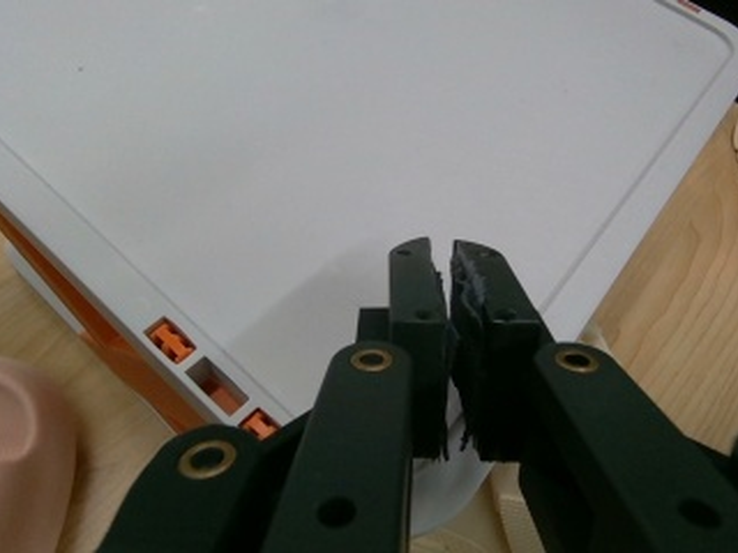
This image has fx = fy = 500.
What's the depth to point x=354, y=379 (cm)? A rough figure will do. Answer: 7 centimeters
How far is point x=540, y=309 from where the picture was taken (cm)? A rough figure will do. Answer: 12 centimeters
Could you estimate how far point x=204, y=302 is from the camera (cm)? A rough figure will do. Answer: 11 centimeters
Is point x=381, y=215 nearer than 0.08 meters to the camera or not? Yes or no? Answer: No
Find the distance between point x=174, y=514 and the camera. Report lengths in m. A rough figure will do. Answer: 0.05 meters
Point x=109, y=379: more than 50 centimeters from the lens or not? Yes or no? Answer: No
